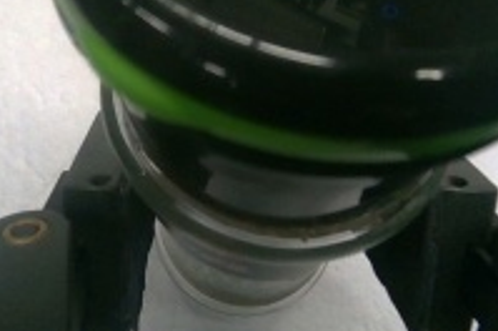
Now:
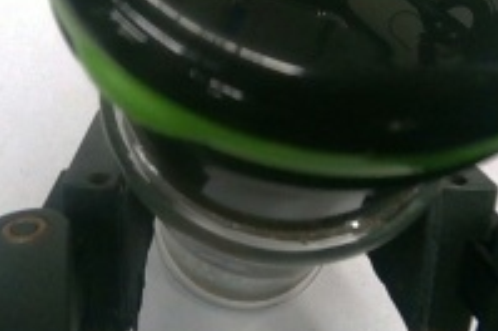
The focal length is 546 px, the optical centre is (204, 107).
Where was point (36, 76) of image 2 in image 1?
out of view
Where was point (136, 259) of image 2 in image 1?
on the gripper
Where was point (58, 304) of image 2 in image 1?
on the gripper
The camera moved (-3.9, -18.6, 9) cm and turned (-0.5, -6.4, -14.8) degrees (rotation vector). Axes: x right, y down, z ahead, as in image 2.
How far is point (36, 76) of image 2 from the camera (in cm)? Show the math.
Match in image 1: out of view, so can't triangulate
Estimated depth: about 15.2 cm
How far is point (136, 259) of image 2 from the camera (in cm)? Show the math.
Match in image 1: it moves with the camera, so can't triangulate
Estimated depth: about 7.9 cm
